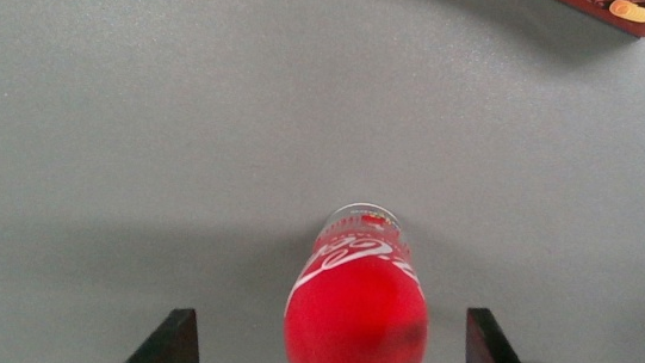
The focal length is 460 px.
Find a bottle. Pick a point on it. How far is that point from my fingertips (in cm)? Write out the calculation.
Where the fingertips would meet: pixel (327, 317), depth ≈ 15.5 cm
Bottle: pixel (357, 332), depth ≈ 13.6 cm
Ahead = object depth - fingertip depth = 13.6 - 15.5 = -1.9 cm
Right of the fingertips ≈ 1.0 cm
Down from the fingertips ≈ -0.2 cm
Straight-line distance = √(ahead² + right² + down²) = √((-1.9)² + 1.0² + (-0.2)²) = 2.2 cm
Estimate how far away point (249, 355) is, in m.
0.283
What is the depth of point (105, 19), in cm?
27.0
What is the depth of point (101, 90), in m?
0.273
